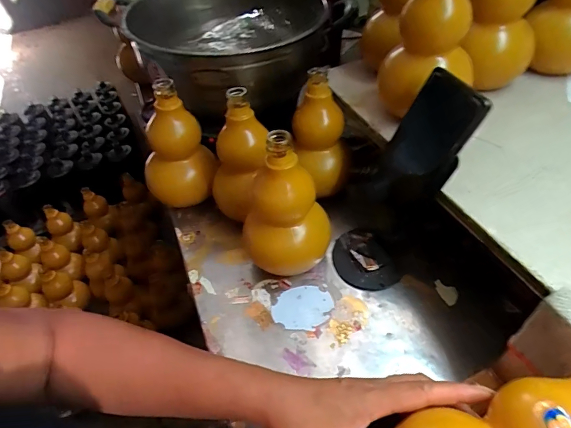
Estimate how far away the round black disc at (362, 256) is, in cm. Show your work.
Edges: (341, 234), (384, 289)
Physical size ≈ 8.7 cm
Size in the image = √((384 - 341)² + (289 - 234)²) = 70 px
Focal length ≈ 390 px
Depth = focal length · physical size / size in the image = 390 · 8.7 / 70 = 48.5 cm
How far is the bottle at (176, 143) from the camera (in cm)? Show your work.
Edges: (171, 79), (166, 206)
Physical size ≈ 17.1 cm
Size in the image = √((171 - 166)² + (206 - 79)²) = 127 px
Depth = focal length · physical size / size in the image = 390 · 17.1 / 127 = 52.5 cm
